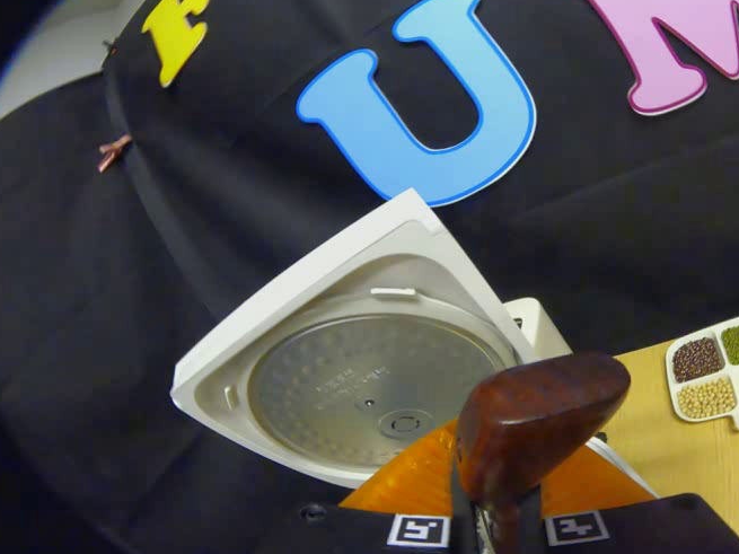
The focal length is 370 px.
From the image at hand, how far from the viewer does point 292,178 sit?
622 millimetres

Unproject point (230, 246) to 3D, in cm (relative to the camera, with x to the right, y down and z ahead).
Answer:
(-32.0, -7.0, 77.3)

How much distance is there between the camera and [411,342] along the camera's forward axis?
197mm

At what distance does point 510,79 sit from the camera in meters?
0.355

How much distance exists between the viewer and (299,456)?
0.857ft

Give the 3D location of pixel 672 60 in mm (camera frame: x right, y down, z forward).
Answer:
(332, -304, 239)

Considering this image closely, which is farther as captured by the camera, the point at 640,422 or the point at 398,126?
the point at 398,126

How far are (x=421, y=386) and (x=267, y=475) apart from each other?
0.861m

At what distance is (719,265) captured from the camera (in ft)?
1.091

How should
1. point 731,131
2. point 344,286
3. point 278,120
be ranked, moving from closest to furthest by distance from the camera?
1. point 344,286
2. point 731,131
3. point 278,120

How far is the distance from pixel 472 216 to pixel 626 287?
0.852 feet

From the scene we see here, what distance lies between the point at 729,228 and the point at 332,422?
1.786 ft

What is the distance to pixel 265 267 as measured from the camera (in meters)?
0.749

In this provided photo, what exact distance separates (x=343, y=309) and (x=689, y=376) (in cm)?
42.4

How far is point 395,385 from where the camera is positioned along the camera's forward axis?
0.215 metres

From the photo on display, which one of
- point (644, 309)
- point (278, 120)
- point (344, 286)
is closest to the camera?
point (344, 286)

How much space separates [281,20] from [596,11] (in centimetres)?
49.7

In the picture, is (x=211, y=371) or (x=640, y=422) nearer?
(x=211, y=371)

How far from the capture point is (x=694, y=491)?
186mm

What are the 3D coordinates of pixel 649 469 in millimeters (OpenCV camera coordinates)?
(273, 254, 251)

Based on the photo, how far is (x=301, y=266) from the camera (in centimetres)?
18.1

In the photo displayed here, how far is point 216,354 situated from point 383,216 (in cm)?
12.9
